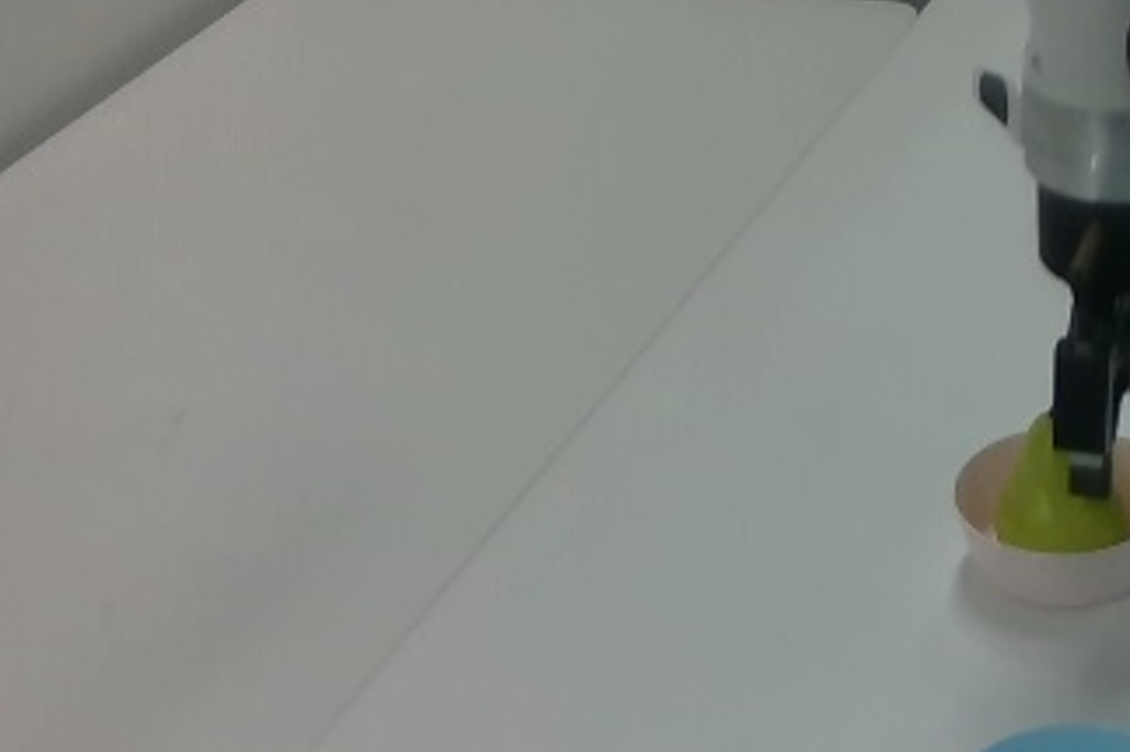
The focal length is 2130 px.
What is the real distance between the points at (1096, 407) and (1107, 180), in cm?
11.1
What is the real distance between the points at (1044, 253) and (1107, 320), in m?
0.04
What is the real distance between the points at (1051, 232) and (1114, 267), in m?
0.04
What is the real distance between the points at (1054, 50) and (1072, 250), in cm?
10.3
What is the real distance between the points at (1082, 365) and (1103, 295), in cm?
3.7
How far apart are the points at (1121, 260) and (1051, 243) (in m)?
0.04
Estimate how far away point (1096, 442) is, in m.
1.02
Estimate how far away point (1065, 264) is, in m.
1.02
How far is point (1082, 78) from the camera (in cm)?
94.4
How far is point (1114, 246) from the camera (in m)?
1.00
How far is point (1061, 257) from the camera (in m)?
1.01
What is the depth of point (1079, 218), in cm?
99.5
